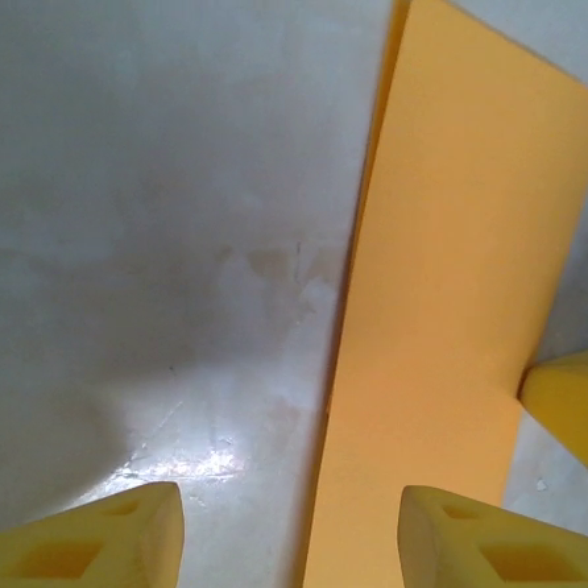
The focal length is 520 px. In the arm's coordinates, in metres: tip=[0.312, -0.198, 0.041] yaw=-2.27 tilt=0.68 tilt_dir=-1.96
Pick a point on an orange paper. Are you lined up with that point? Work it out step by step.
Orange paper: at (489, 144)
Where the gripper would land if lowered straight down: (217, 451)
Error right in the picture ≈ 0.085 m
Error up in the picture ≈ 0.069 m
Picture right, in the arm's axes = (cos(yaw), sin(yaw)) = (cos(-2.27), sin(-2.27)) = (-0.644, -0.765)
Picture up, in the arm's axes = (-sin(yaw), cos(yaw)) = (0.765, -0.644)
Move = error right · picture right + error up · picture up = 0.085 · (-0.644, -0.765) + 0.069 · (0.765, -0.644) = (-0.002, -0.109) m
New position = tip + move = (0.312, -0.198) + (-0.002, -0.109) = (0.310, -0.307) m
Length of the move = √((-0.002)² + (-0.109)²) = 0.109 m
Lined up (within 0.02 m)? 0.109 ≥ 0.02, so no
